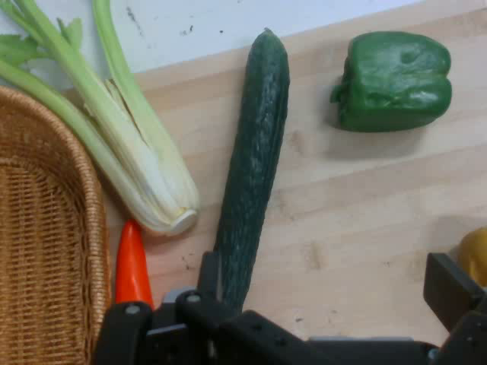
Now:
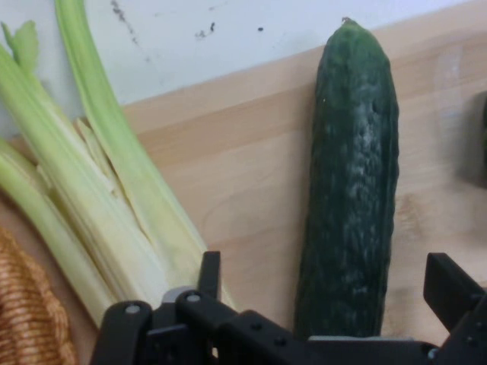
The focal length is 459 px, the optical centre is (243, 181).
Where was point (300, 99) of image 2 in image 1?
[240, 75]
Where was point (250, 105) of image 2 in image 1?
[211, 76]
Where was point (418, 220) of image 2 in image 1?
[299, 145]
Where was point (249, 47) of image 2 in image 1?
[213, 42]
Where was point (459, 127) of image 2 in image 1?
[327, 94]
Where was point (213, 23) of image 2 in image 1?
[192, 25]
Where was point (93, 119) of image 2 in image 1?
[116, 79]
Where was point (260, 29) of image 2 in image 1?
[221, 31]
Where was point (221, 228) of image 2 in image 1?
[189, 147]
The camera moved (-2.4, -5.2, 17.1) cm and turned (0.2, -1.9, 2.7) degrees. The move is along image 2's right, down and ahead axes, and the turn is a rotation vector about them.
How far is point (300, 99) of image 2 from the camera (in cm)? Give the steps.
In image 1: (240, 75)
Lens distortion: small
Without the rotation = (240, 75) rotated by (-0.2, 1.9, -2.7) degrees = (250, 77)
Parallax in x = 250 − 300 = -50 px
Pixels from centre = 250 − 243 = 7 px
Depth = (focal length × move right − pixels from centre × move ahead) / parallax = (459 × (-2.4) − 7 × 17.1) / (-50) = (-1101.6 − 119.7) / (-50) = -1221.3 / (-50) = 24.4 cm
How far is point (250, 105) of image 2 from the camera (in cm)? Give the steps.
In image 1: (211, 76)
Lens distortion: small
Without the rotation = (211, 76) rotated by (-0.2, 1.9, -2.7) degrees = (221, 79)
Parallax in x = 221 − 250 = -29 px
Pixels from centre = 221 − 243 = -22 px
Depth = (focal length × move right − pixels from centre × move ahead) / parallax = (459 × (-2.4) − (-22) × 17.1) / (-29) = (-1101.6 − (-376.2)) / (-29) = -725.4 / (-29) = 25.0 cm
